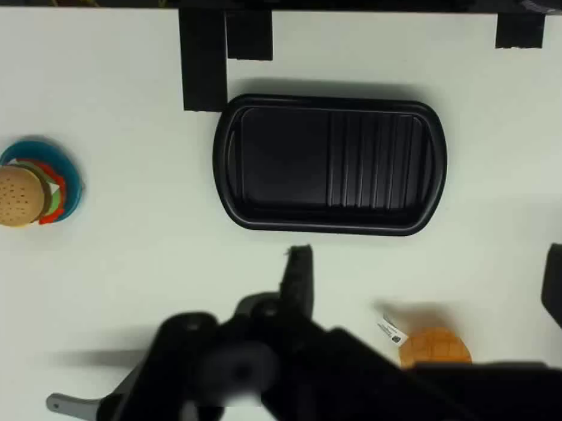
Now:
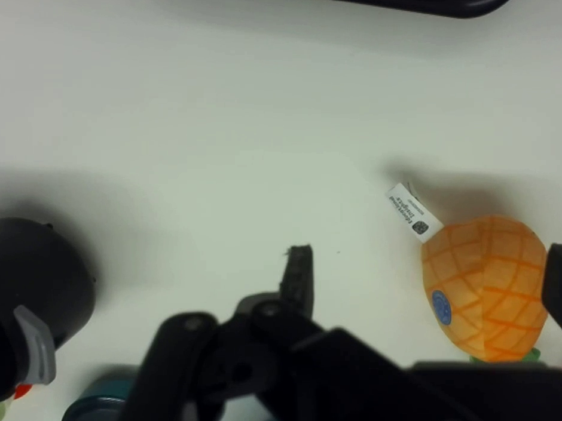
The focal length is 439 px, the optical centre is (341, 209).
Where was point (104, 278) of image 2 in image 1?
hidden
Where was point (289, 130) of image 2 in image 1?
[318, 290]
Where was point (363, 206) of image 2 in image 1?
[363, 325]
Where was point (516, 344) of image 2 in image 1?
hidden
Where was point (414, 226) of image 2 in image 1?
[393, 338]
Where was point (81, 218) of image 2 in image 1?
hidden
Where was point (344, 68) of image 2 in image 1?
[345, 257]
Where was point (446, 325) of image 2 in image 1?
hidden
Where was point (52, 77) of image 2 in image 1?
[184, 275]
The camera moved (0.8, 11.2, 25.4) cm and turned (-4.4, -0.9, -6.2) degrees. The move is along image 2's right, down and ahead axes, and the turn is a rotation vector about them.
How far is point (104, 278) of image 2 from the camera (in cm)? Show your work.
Same point in image 1: hidden, so can't triangulate
Estimated depth ≈ 37.4 cm
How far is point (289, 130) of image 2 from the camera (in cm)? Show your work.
Same point in image 1: (318, 290)
Lens distortion: small
With the camera's turn undone = (318, 290) rotated by (4.4, 0.9, 6.2) degrees = (318, 253)
Parallax in y = 253 − 130 = 123 px
Pixels from centre = 253 − 209 = 44 px
Depth = (focal length × move down − pixels from centre × move ahead) / parallax = (439 × 11.2 − 44 × 25.4) / 123 = (4916.8 − 1117.6) / 123 = 3799.2 / 123 = 30.9 cm
